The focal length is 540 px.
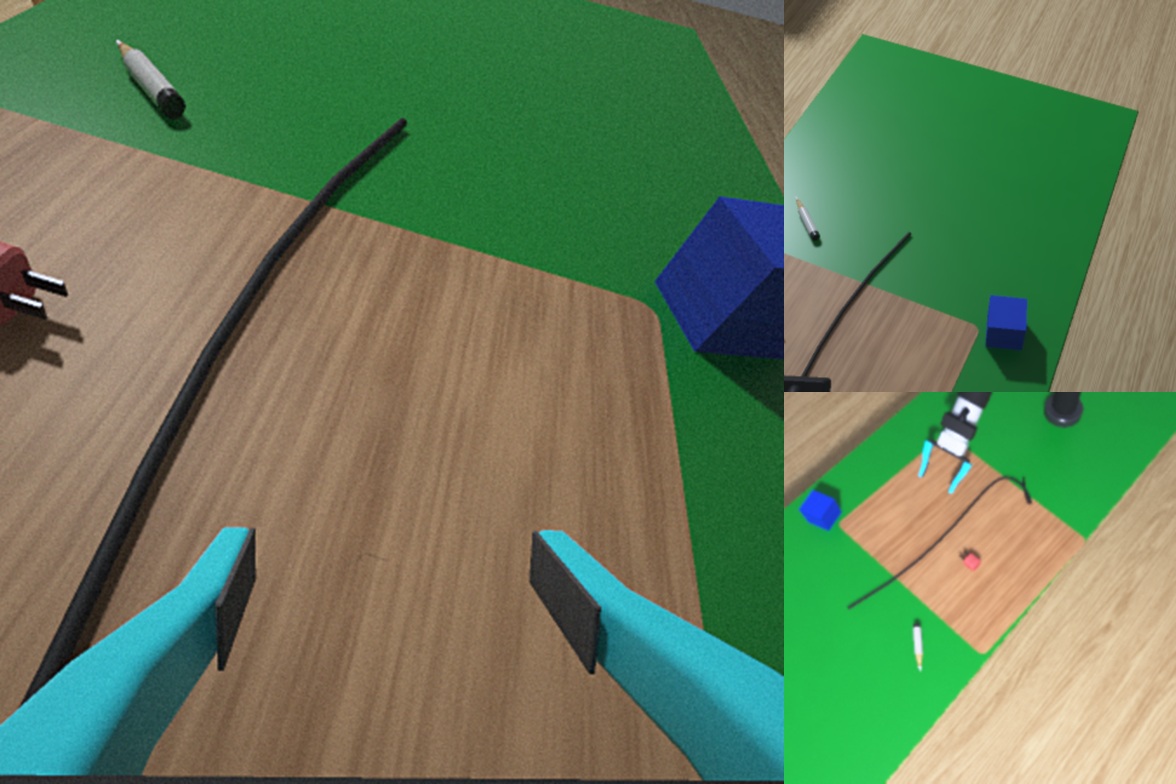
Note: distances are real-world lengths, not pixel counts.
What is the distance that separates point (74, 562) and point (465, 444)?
0.430 ft

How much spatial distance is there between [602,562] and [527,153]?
273mm

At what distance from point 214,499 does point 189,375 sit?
0.156 ft

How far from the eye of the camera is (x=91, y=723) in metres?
0.057

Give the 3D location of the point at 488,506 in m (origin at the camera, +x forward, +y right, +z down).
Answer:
(0.186, 0.032, 0.039)

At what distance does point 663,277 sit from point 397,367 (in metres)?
0.161

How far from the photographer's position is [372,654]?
14.8 cm

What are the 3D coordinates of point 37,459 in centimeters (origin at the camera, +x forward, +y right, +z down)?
(16.0, -11.0, 2.1)

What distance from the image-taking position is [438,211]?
0.295 meters

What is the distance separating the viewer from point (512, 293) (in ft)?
0.860

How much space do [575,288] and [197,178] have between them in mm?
197

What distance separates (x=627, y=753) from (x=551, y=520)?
67 millimetres

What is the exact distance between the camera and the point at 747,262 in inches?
9.42

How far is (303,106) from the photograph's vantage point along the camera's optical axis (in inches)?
13.31

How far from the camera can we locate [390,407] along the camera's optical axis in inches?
8.00

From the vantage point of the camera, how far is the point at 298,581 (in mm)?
155

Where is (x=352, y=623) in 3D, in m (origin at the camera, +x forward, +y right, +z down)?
(0.152, -0.012, 0.065)

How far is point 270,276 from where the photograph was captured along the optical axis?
0.234m
